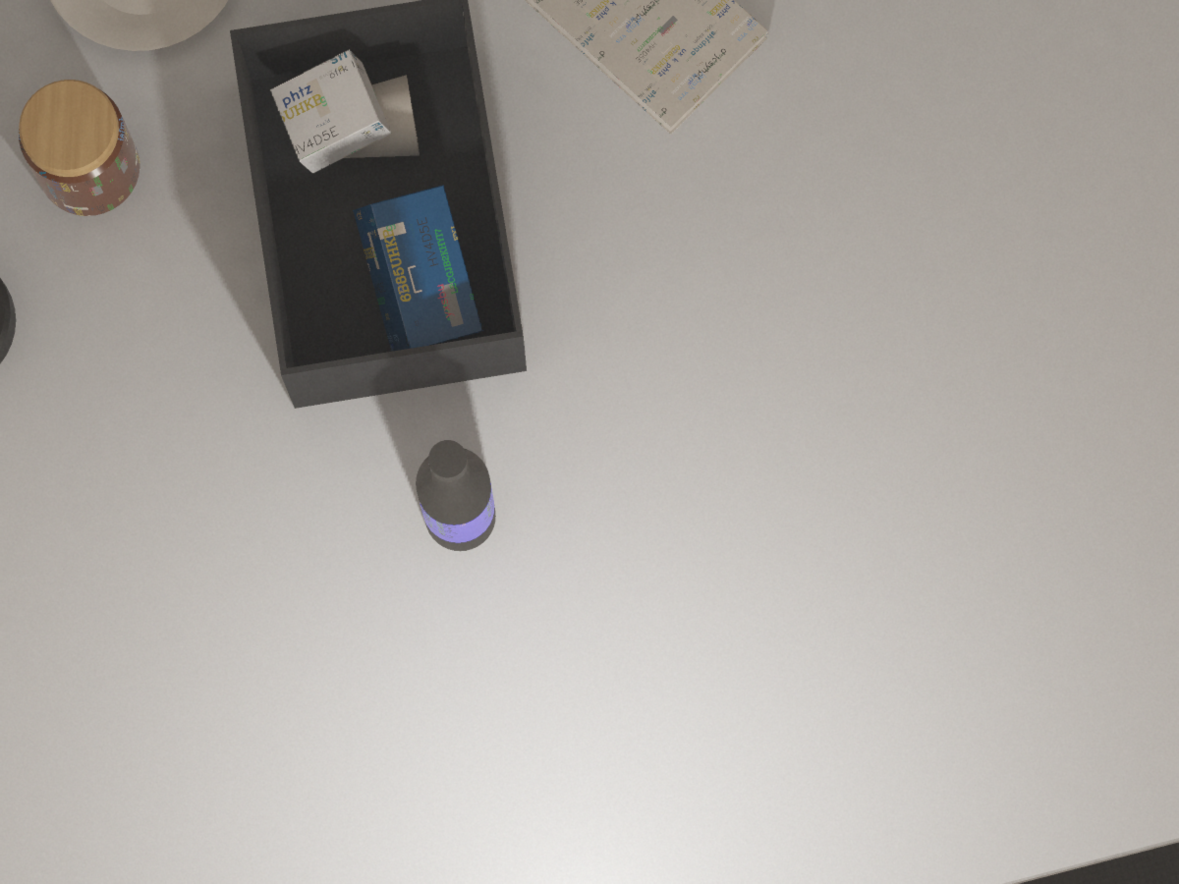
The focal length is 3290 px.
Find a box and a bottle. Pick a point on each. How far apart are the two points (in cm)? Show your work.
Box: at (418, 269), depth ≈ 272.3 cm
Bottle: at (456, 497), depth ≈ 260.9 cm
Offset across the image ≈ 19.0 cm
Depth offset = 272.3 − 260.9 = 11.4 cm
Straight-line distance = √(offset across the image² + depth offset²) = √(19.0² + 11.4²) = 22.2 cm
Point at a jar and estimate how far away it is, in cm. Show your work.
Position in the image: (79, 147)
Opposite edges: (33, 170), (125, 124)
Apparent size = √((125 − 33)² + (170 − 124)²) = 103 px
Real size ≈ 8.5 cm
Distance = focal length × real size / apparent size = 3290 × 8.5 / 103 = 271.5 cm
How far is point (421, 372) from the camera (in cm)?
275.1
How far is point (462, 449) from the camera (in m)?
2.56
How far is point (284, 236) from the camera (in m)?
2.83
